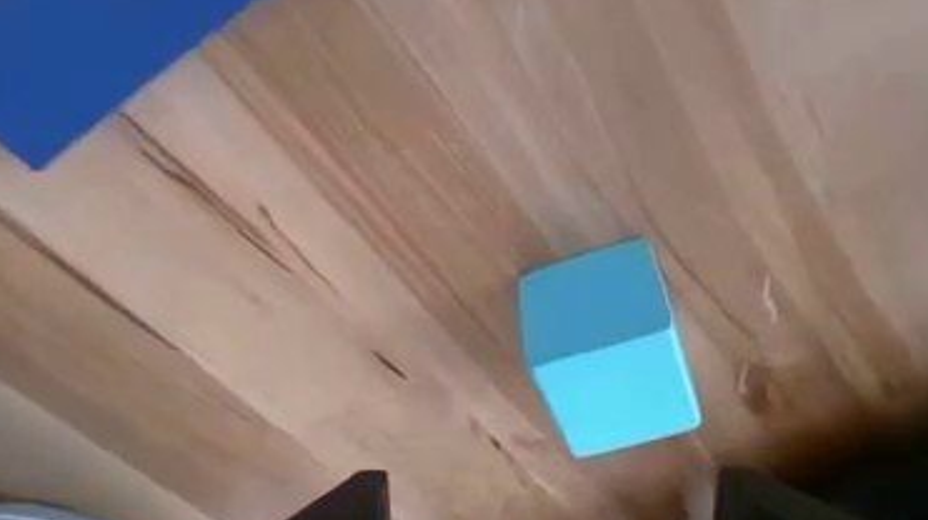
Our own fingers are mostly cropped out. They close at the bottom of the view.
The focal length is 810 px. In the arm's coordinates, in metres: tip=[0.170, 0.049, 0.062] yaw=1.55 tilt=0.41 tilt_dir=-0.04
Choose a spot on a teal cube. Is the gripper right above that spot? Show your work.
Teal cube: pixel (601, 338)
Spot straight below the gripper: (544, 182)
Gap right in the image ≈ 0.011 m
Gap up in the image ≈ -0.015 m
Image right, in the arm's axes = (cos(yaw), sin(yaw)) = (cos(1.55), sin(1.55)) = (0.021, 1.000)
Image up, in the arm's axes = (-sin(yaw), cos(yaw)) = (-1.000, 0.021)
Move = gap right × image right + gap up × image up = 0.011 × (0.021, 1.000) + (-0.015) × (-1.000, 0.021) = (0.015, 0.011) m
New position = tip + move = (0.170, 0.049) + (0.015, 0.011) = (0.185, 0.060) m
Distance to move = √(0.015² + 0.011²) = 0.019 m
Lined up (within 0.02 m)? 0.019 < 0.02, so yes
